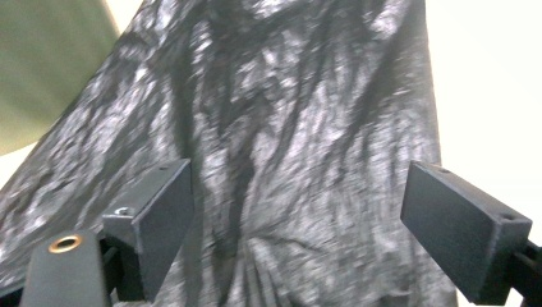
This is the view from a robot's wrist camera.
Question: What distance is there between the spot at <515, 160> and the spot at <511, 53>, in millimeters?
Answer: roughly 92 mm

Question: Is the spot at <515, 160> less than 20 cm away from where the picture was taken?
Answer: yes

